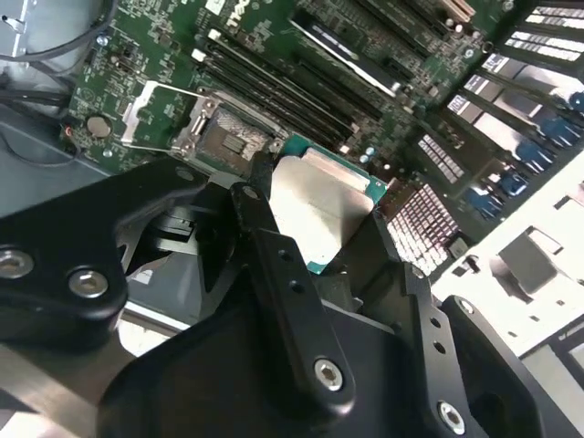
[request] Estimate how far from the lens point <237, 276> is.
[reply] 9.3 cm or so.
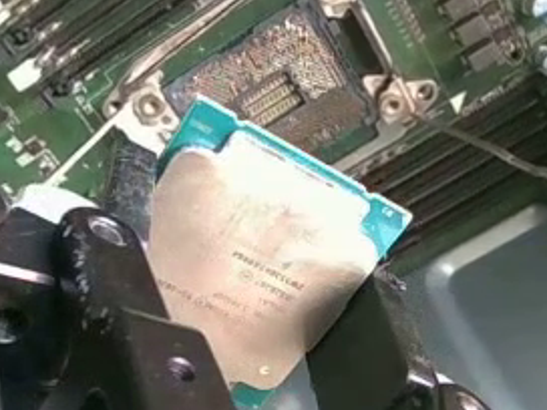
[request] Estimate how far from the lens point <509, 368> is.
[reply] 26.3 cm or so.
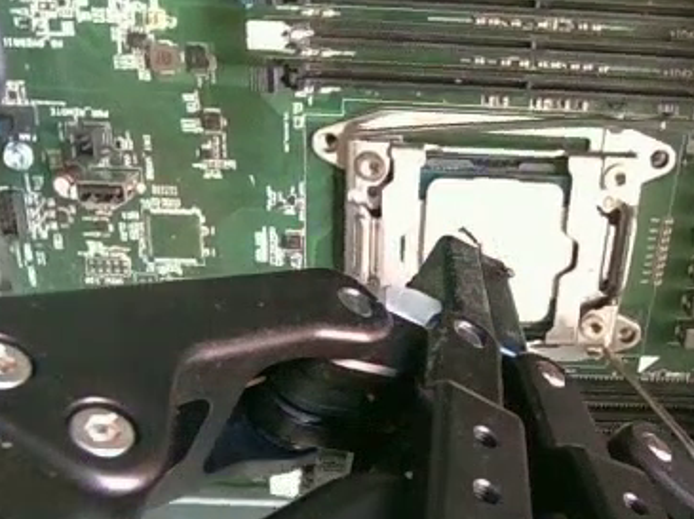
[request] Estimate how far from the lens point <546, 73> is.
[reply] 20.6 cm or so.
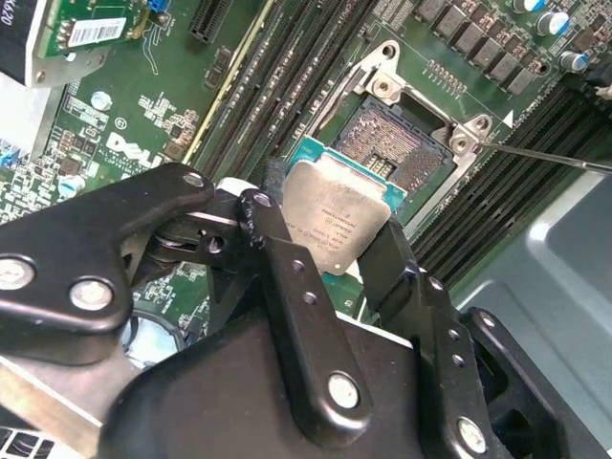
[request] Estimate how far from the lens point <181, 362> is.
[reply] 6.0 cm or so.
